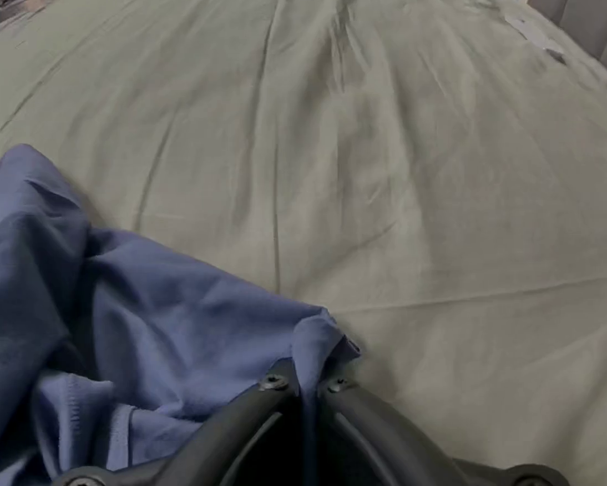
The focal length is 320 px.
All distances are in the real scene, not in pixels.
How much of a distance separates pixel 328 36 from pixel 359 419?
32.1 cm

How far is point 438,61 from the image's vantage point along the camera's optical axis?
0.850ft

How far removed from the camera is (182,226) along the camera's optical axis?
0.506 ft

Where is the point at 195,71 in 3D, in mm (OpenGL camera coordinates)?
(-92, 143, -229)

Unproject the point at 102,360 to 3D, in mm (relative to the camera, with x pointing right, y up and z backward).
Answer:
(-87, -52, -114)

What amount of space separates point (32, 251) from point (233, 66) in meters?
0.208

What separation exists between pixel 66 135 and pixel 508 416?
32.9 centimetres

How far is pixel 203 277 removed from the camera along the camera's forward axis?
12.5cm

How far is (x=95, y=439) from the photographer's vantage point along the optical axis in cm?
8.9

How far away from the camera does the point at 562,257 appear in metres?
0.152

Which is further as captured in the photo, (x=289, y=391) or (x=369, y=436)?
(x=289, y=391)

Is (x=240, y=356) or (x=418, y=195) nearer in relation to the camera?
(x=240, y=356)

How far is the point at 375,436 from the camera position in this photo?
0.215ft

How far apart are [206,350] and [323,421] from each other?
0.188 feet

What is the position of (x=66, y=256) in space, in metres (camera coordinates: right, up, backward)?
(-0.111, -0.008, -0.121)

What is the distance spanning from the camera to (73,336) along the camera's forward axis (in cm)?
11.8

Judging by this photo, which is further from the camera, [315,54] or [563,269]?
[315,54]

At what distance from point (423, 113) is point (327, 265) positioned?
0.147 m

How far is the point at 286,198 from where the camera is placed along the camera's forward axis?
16.5cm

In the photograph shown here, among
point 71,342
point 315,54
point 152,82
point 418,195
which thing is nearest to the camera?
point 71,342

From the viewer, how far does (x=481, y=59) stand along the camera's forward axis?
0.276m

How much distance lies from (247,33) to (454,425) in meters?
0.354

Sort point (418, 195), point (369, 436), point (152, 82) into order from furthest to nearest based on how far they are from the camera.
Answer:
1. point (152, 82)
2. point (418, 195)
3. point (369, 436)
